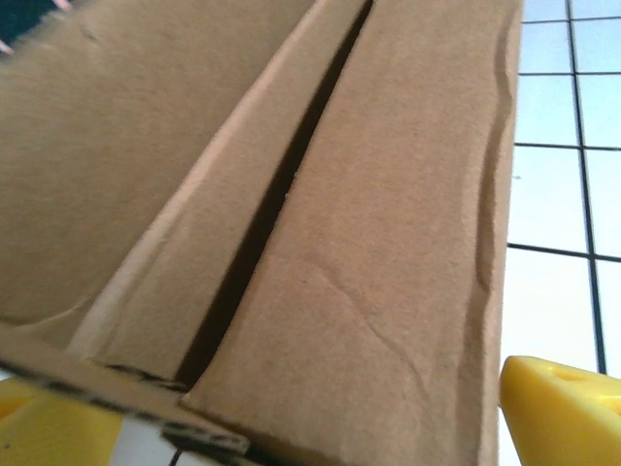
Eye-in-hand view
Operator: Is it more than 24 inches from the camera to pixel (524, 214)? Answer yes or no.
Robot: No.
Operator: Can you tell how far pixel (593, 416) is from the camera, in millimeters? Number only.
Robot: 65
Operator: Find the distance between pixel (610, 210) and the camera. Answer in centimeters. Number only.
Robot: 24.4
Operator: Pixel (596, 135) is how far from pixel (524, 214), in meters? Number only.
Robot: 0.098
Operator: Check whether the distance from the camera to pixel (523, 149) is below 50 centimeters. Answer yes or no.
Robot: Yes.
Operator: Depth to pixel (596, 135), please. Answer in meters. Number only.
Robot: 0.286
